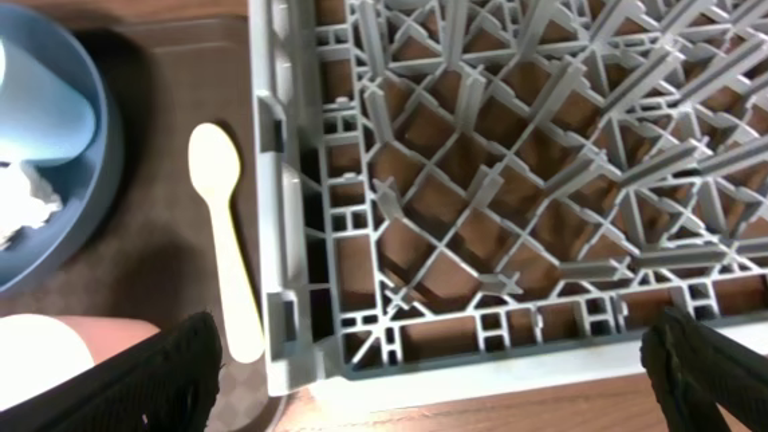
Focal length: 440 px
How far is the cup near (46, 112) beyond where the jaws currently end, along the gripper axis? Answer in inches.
Roughly 7.2 in.

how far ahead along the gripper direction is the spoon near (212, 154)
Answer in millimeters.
Roughly 207 mm ahead of the tips.

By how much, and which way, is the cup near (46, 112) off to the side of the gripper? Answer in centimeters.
22.9 cm left or so.

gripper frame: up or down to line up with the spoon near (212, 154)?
Shift down.

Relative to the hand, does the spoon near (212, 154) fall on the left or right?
It's left for the spoon near (212, 154).

